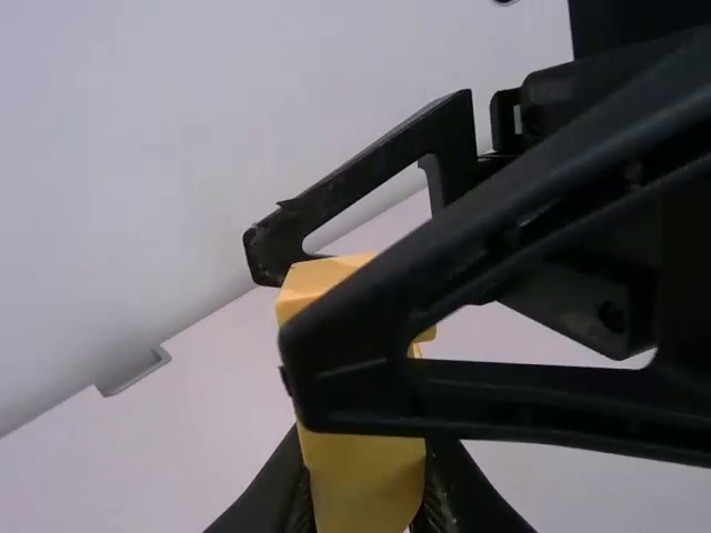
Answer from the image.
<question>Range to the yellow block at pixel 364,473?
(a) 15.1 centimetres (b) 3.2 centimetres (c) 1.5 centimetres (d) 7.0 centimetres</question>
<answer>(d) 7.0 centimetres</answer>
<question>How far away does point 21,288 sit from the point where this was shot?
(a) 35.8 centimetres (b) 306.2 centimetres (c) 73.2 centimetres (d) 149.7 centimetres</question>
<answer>(a) 35.8 centimetres</answer>
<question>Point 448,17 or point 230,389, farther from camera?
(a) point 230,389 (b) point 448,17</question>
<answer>(b) point 448,17</answer>
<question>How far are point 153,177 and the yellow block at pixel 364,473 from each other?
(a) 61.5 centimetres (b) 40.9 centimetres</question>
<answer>(b) 40.9 centimetres</answer>
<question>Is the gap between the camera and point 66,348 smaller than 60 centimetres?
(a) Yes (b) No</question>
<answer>(a) Yes</answer>
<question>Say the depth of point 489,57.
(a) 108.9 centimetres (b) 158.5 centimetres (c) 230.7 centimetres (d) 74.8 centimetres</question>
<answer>(d) 74.8 centimetres</answer>
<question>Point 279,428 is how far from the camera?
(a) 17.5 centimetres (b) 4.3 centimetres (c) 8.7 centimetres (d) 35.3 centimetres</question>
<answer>(d) 35.3 centimetres</answer>
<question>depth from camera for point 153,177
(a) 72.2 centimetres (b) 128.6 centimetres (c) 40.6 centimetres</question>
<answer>(c) 40.6 centimetres</answer>
